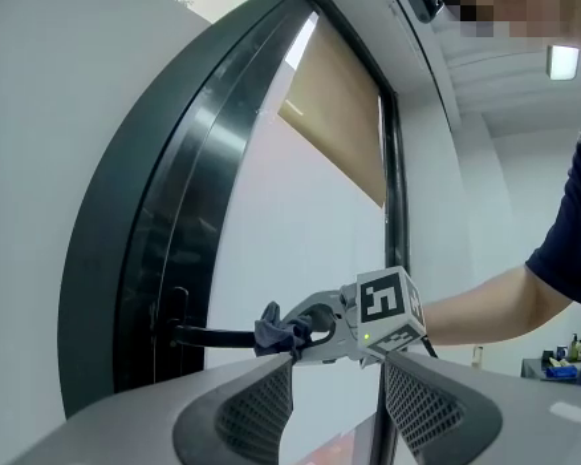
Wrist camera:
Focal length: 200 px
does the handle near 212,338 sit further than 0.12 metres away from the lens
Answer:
Yes.
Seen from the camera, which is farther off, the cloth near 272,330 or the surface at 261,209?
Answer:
Looks like the surface at 261,209.
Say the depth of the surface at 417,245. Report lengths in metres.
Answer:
I'd estimate 0.815 metres.
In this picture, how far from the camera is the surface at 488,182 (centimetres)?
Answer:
Its depth is about 105.2 centimetres.
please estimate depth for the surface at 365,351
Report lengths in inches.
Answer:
Somewhere near 6.9 inches.
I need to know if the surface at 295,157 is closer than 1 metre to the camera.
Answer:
Yes.
